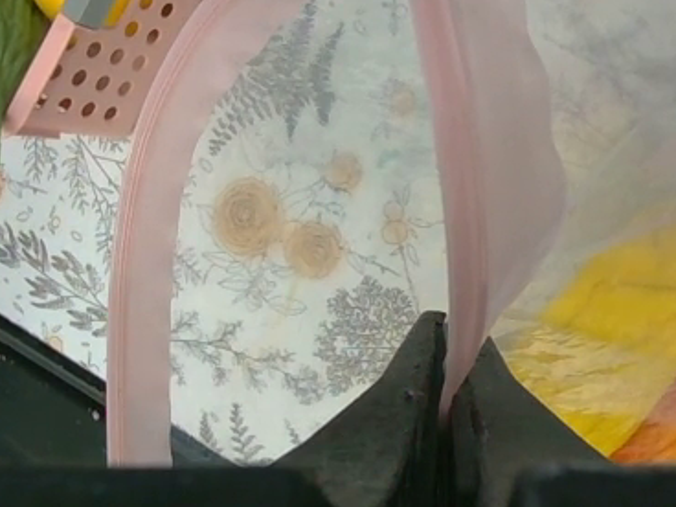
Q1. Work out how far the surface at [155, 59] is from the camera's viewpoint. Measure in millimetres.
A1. Around 411 millimetres.

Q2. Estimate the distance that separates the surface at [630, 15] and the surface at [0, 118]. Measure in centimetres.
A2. Somewhere around 27.0 centimetres.

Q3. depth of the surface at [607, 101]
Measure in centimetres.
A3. Its depth is about 32.4 centimetres.

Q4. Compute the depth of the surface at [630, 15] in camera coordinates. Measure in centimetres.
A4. The depth is 31.9 centimetres.

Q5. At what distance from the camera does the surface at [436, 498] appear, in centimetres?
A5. I'd estimate 6.6 centimetres.

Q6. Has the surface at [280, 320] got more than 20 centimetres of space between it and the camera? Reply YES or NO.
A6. YES

